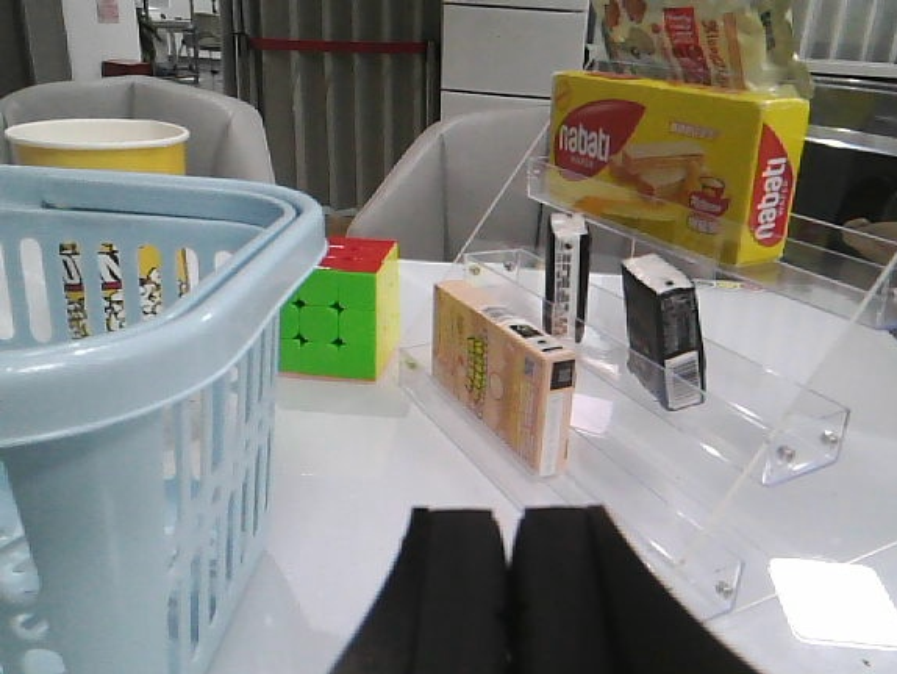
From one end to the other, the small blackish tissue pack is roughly eight centimetres.
